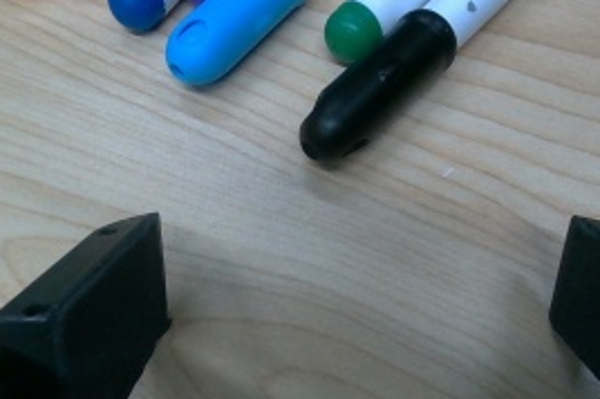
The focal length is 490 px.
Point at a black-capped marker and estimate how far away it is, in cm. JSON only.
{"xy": [354, 104], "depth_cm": 10.8}
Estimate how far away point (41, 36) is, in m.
0.140
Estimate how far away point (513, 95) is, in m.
0.128
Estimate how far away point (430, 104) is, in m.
0.127
